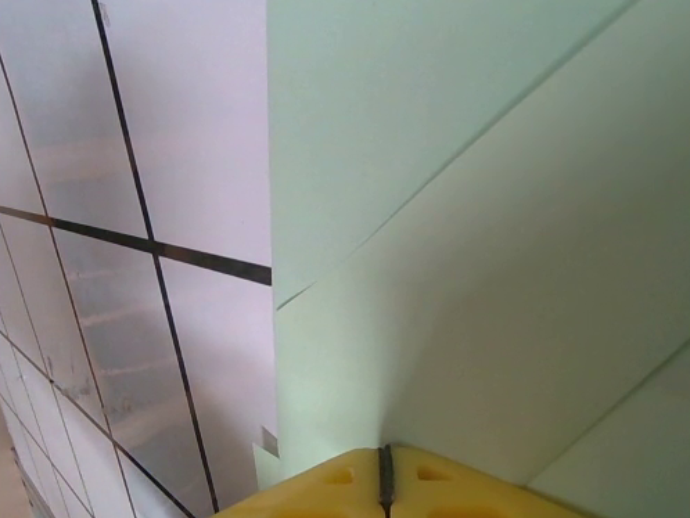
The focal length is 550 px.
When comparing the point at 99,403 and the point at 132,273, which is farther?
the point at 99,403

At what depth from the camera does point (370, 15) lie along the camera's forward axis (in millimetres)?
71

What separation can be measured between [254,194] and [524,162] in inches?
2.23

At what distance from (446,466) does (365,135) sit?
5.0 centimetres

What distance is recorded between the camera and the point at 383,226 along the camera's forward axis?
0.260ft

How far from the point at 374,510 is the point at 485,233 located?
0.123ft

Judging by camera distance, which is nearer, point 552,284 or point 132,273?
point 552,284

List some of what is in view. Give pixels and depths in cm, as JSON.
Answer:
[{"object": "paper", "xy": [489, 241], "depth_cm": 6.6}]

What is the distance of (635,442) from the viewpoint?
0.06 meters

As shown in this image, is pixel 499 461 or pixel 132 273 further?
pixel 132 273

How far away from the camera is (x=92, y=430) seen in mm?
273

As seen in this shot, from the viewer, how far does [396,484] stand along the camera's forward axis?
0.243ft

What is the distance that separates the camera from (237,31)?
9.3cm

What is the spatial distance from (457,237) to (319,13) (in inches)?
1.46

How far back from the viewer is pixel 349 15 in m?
0.07

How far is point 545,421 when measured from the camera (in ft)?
0.22

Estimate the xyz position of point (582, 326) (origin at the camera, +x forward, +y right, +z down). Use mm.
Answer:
(59, 27, 8)

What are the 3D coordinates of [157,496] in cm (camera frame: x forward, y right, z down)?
(21.8, -7.4, 9.4)
